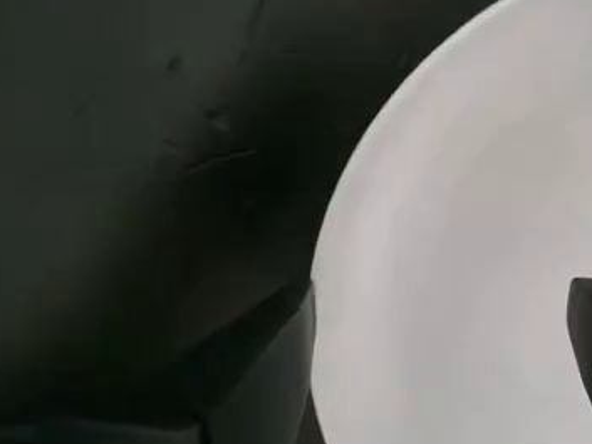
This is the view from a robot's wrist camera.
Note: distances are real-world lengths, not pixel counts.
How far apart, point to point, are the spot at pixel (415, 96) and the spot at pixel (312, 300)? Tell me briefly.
Approximately 5.7 centimeters.
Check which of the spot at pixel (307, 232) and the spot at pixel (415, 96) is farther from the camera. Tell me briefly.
The spot at pixel (307, 232), it's more distant.
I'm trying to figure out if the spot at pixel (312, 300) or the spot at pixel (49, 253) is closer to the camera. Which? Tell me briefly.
Pretty sure it's the spot at pixel (312, 300).
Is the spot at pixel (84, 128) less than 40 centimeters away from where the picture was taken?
Yes
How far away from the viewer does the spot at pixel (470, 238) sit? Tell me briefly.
Looks like 14.6 centimeters.
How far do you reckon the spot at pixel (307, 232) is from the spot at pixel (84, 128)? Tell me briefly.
Somewhere around 6.7 centimeters.
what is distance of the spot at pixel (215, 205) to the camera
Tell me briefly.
Approximately 16.5 centimeters.
